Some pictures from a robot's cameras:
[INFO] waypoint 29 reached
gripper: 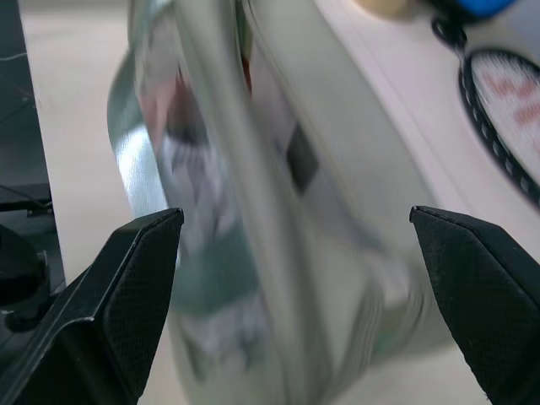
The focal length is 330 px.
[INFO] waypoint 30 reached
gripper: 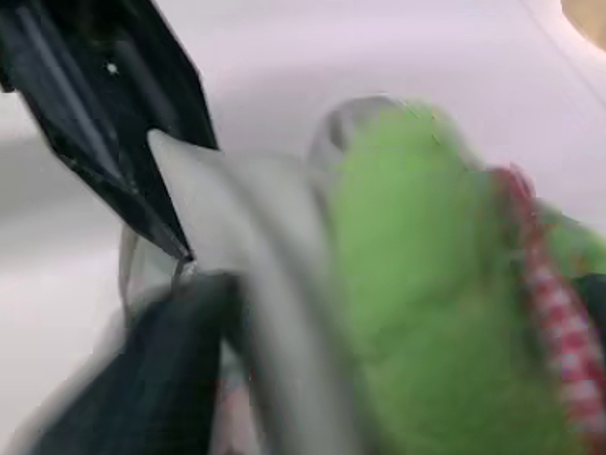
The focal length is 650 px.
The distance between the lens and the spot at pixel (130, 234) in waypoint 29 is 3.0 inches.
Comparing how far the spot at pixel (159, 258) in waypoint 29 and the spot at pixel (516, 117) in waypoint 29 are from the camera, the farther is the spot at pixel (516, 117) in waypoint 29.
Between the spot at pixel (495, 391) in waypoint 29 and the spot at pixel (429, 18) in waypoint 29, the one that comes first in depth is the spot at pixel (495, 391) in waypoint 29.
